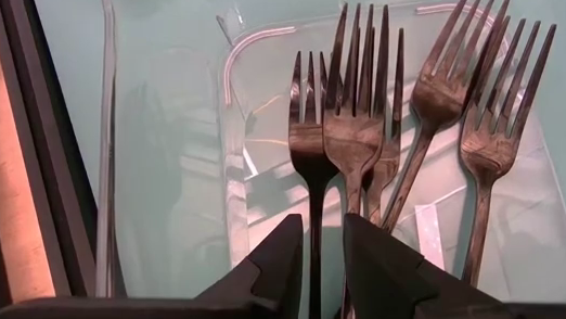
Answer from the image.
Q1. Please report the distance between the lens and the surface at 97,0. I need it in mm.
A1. 209 millimetres

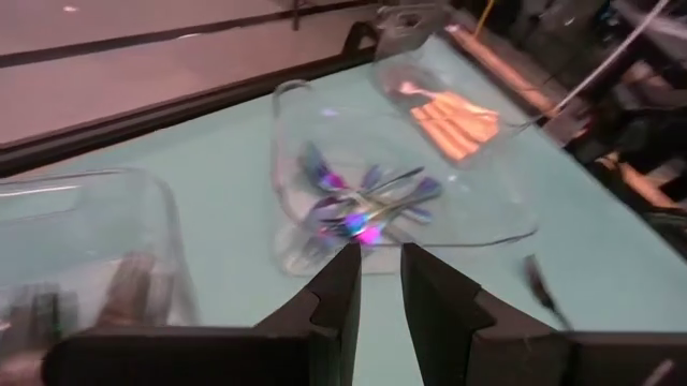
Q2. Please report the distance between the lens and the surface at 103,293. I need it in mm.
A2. 276 millimetres

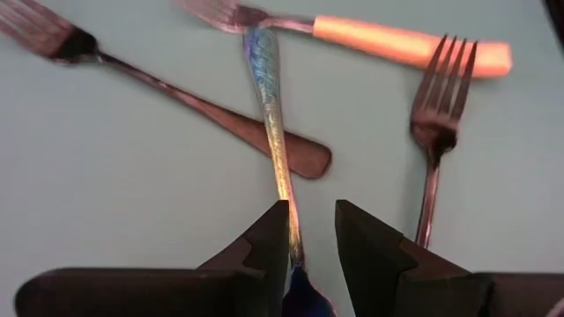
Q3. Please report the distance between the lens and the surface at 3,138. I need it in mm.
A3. 133 millimetres

